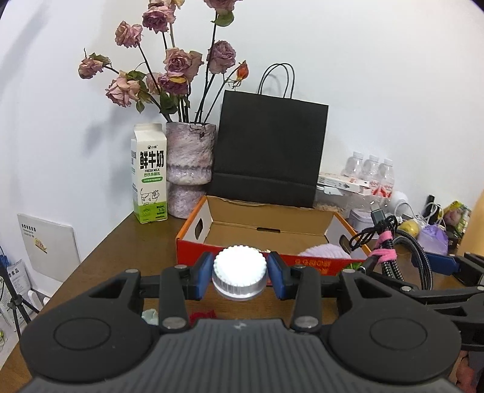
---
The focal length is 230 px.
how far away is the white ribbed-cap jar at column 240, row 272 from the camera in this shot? 13.0 centimetres.
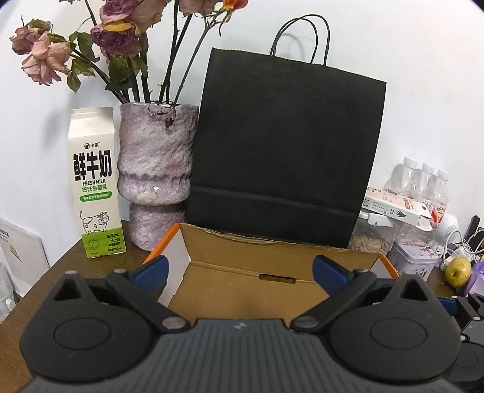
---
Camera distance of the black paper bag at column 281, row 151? 29.5 centimetres.
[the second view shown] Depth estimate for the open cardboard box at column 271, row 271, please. 33.9 centimetres.
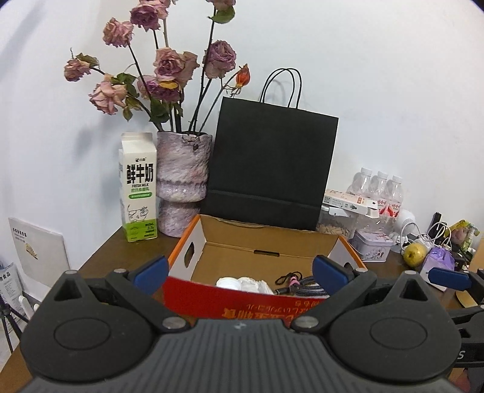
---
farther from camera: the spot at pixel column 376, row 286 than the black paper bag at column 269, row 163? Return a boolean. False
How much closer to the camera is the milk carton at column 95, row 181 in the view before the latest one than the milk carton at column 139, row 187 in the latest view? 15.9 centimetres.
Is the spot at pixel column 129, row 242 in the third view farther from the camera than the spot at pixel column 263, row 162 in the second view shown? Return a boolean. True
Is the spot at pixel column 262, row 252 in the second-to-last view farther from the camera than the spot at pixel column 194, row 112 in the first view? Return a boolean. False
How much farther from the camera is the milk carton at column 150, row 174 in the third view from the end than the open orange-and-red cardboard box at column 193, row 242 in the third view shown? 6.5 centimetres.
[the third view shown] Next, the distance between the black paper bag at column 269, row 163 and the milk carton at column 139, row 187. 27.6 centimetres.
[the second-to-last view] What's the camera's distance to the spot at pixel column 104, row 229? 30.7 centimetres.
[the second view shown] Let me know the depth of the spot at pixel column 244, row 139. 29.4 centimetres.
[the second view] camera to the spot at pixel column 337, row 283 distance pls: 10.5 centimetres.
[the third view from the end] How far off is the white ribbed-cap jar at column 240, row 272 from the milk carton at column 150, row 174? 42.4 centimetres.
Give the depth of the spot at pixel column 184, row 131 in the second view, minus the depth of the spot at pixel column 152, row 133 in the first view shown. -17.9 centimetres.
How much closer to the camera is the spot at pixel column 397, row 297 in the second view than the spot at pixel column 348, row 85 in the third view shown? 44.4 centimetres.
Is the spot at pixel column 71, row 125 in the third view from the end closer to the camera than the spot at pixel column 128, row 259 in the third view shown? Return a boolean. False
